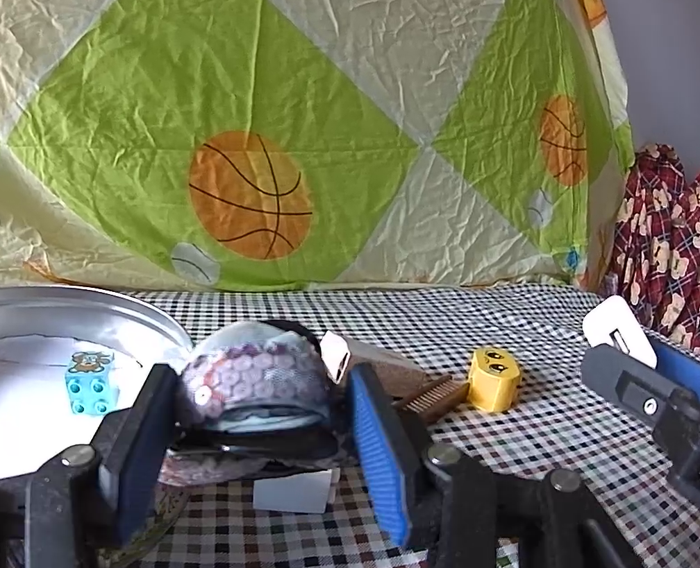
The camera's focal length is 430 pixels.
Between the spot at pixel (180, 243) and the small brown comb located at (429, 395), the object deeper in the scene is the spot at pixel (180, 243).
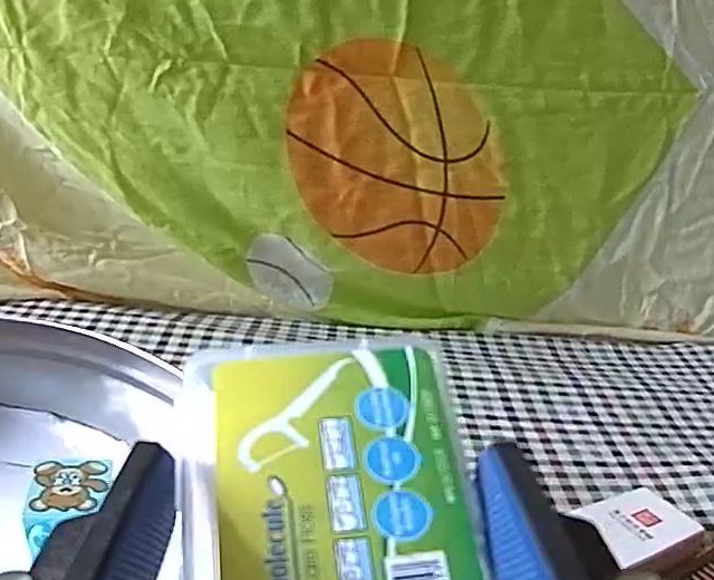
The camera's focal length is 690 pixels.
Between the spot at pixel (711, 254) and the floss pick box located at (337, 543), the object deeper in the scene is the spot at pixel (711, 254).
